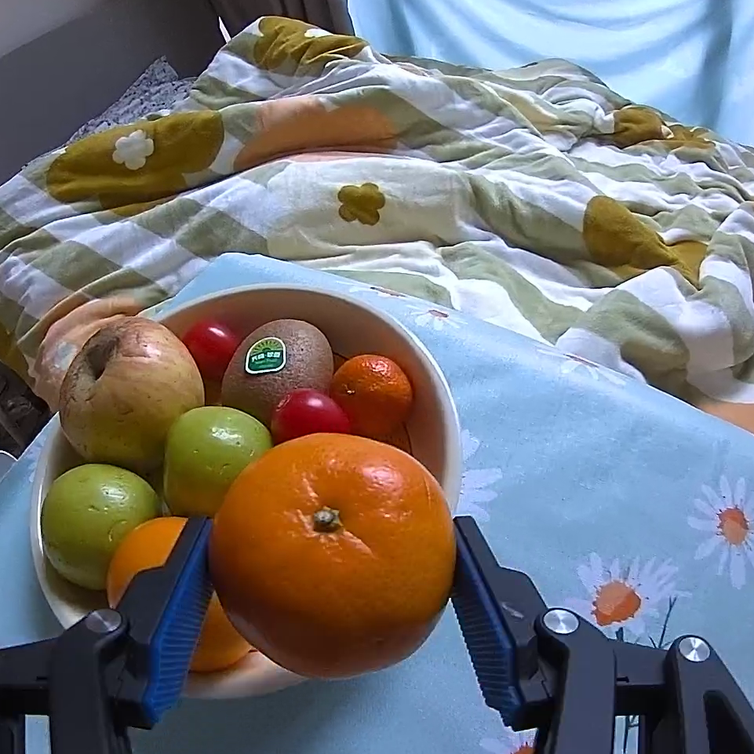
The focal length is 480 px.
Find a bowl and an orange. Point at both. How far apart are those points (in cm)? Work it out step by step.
Bowl: at (355, 328), depth ≈ 22.8 cm
Orange: at (333, 555), depth ≈ 9.0 cm
Gap across the image ≈ 6.7 cm
Depth gap = 22.8 - 9.0 = 13.8 cm
Total distance = √(gap across the image² + depth gap²) = √(6.7² + 13.8²) = 15.3 cm
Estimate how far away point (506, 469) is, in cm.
20.2
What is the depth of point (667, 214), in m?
0.542
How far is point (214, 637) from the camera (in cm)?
13.9
